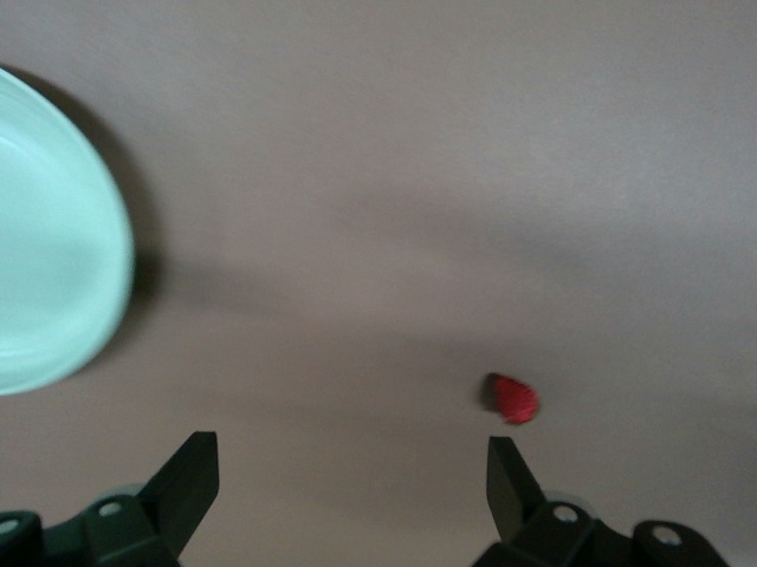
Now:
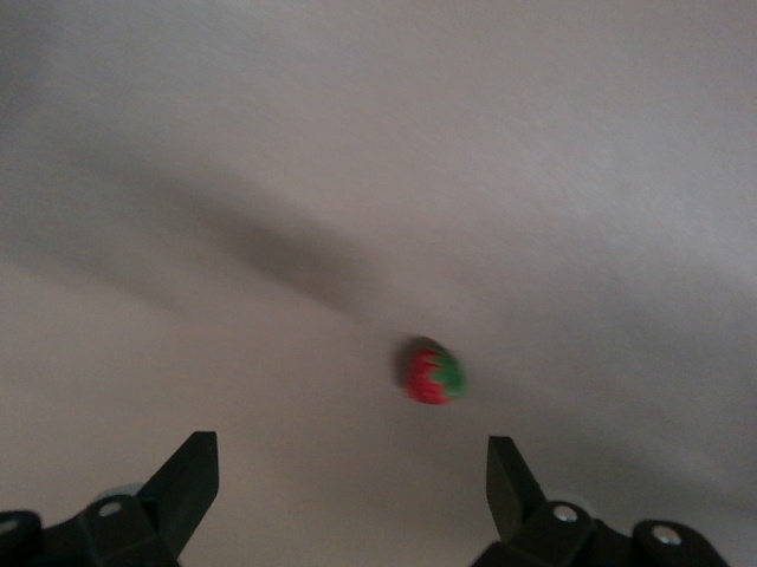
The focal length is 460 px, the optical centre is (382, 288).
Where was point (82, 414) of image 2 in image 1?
[291, 494]
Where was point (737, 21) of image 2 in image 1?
[680, 76]
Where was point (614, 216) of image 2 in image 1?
[638, 226]
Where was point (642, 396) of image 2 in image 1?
[699, 343]
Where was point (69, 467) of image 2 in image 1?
[289, 537]
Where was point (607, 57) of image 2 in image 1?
[601, 125]
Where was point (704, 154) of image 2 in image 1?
[688, 164]
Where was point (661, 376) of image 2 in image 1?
[708, 324]
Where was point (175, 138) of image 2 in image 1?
[319, 276]
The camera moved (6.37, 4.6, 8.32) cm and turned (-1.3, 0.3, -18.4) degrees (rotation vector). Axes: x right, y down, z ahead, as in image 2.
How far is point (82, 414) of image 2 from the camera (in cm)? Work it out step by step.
Match in image 1: (291, 494)
Lens distortion: small
Without the rotation = (291, 494) rotated by (1.3, -0.3, 18.4) degrees = (231, 443)
Disparity in x = 231 - 82 = 149 px
Pixels from centre = 231 - 382 = -151 px
Depth = (focal length · move right - pixels from centre · move ahead) / disparity = (460 · 6.37 - (-151) · 8.32) / 149 = (2930.2 - (-1256.32)) / 149 = 4186.52 / 149 = 28.1 cm
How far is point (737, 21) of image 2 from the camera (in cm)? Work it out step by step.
Match in image 1: (680, 76)
Lens distortion: small
Without the rotation = (680, 76) rotated by (1.3, -0.3, 18.4) degrees = (733, 170)
Disparity in y = 170 - 21 = 149 px
Pixels from centre = 170 - 288 = -118 px
Depth = (focal length · move down - pixels from centre · move ahead) / disparity = (460 · 4.6 - (-118) · 8.32) / 149 = (2116 - (-981.76)) / 149 = 3097.76 / 149 = 20.8 cm
